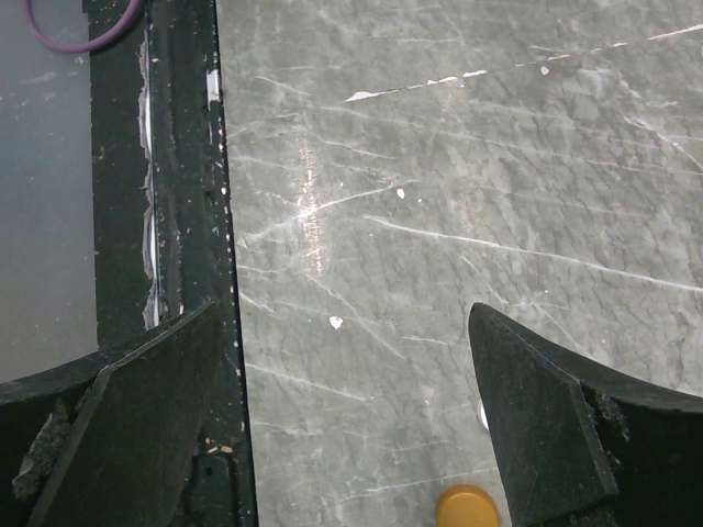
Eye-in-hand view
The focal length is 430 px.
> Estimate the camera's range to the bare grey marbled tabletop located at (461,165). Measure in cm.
~32.0 centimeters
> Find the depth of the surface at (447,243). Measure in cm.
~31.2 centimeters
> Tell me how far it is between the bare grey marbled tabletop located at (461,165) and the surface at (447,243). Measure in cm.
~6.0 centimeters
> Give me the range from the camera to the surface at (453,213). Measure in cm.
~31.4 centimeters
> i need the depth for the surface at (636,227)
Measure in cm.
~29.4 centimeters
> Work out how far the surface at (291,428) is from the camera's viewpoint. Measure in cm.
~30.6 centimeters
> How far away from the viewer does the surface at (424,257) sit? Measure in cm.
~31.2 centimeters
